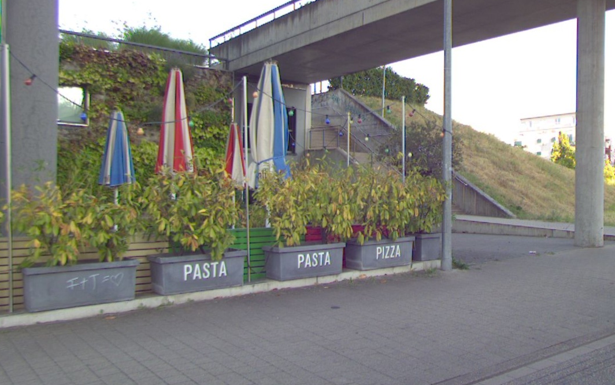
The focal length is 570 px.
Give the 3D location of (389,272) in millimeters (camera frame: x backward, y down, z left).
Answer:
(-8343, 1125, -1210)

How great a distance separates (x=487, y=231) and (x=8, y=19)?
1243 cm

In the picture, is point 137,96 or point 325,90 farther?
point 325,90

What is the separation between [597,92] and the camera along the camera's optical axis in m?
11.5

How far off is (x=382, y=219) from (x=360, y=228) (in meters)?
0.41

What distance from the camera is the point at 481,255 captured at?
32.9 feet

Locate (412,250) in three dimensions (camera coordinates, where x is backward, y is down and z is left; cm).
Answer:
(-906, 89, -169)

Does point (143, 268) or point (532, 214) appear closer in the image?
point (143, 268)

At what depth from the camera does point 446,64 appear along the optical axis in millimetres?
8617

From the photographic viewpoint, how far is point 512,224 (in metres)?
15.3

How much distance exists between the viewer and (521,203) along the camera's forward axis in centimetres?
2023

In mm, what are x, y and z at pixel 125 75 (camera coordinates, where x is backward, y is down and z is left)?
(-19880, -3697, 5854)

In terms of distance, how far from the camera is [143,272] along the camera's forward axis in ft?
23.0

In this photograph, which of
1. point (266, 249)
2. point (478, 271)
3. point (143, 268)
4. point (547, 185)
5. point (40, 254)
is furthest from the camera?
point (547, 185)

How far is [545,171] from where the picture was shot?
2732 cm

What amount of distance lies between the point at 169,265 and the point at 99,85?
47.6 feet

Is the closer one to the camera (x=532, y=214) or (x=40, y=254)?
(x=40, y=254)

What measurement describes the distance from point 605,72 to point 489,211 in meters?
8.97

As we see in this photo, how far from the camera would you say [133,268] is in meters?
6.73

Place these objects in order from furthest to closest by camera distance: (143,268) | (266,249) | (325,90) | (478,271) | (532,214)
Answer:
1. (325,90)
2. (532,214)
3. (478,271)
4. (266,249)
5. (143,268)

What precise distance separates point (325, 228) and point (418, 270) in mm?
1671

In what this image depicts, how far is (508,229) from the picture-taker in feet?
50.7

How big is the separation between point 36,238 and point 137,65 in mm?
15148
